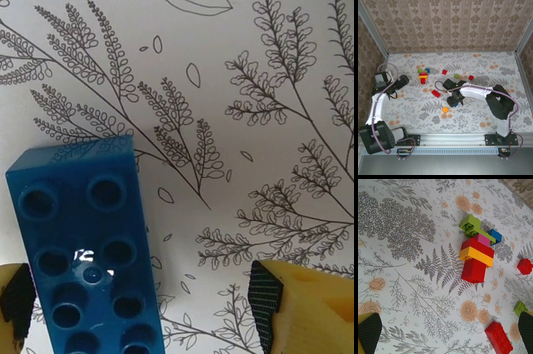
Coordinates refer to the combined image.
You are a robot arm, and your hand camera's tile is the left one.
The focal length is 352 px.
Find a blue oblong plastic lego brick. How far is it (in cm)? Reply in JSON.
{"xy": [84, 244], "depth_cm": 8.9}
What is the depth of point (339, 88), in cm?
10.1
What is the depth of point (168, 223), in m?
0.110
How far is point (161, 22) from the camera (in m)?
0.094
